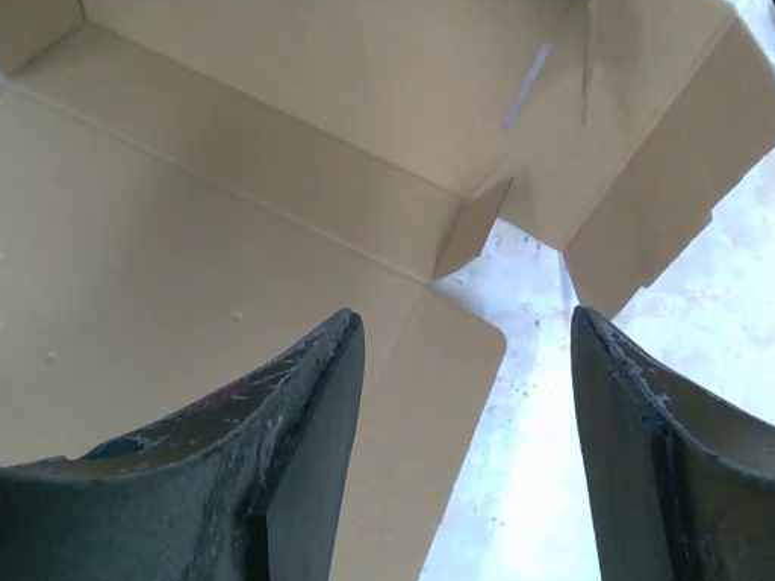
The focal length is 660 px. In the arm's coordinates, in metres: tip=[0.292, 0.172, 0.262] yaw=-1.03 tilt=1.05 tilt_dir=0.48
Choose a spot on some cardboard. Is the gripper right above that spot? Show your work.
Cardboard: pixel (321, 77)
Where the gripper would land: (430, 336)
Error right in the image ≈ -0.063 m
Error up in the image ≈ 0.137 m
Image right, in the arm's axes = (cos(yaw), sin(yaw)) = (cos(-1.03), sin(-1.03)) = (0.515, -0.857)
Image up, in the arm's axes = (-sin(yaw), cos(yaw)) = (0.857, 0.515)
Move = error right × image right + error up × image up = -0.063 × (0.515, -0.857) + 0.137 × (0.857, 0.515) = (0.085, 0.125) m
Goal = tip + move = (0.292, 0.172) + (0.085, 0.125) = (0.377, 0.297) m
Distance to move = √(0.085² + 0.125²) = 0.151 m
Lined up (within 0.02 m)? 0.151 ≥ 0.02, so no
